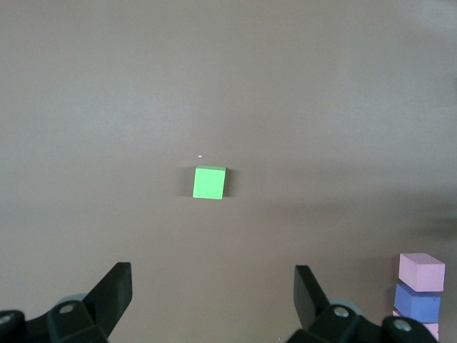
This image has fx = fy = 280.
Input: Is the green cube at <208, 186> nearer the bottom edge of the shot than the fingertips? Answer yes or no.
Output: No.
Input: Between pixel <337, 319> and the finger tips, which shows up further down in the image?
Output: In the image, pixel <337, 319> appears further down.
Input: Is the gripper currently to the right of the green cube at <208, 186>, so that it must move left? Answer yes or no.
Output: Yes
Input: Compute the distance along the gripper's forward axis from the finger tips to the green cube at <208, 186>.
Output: Still 15.8 inches.
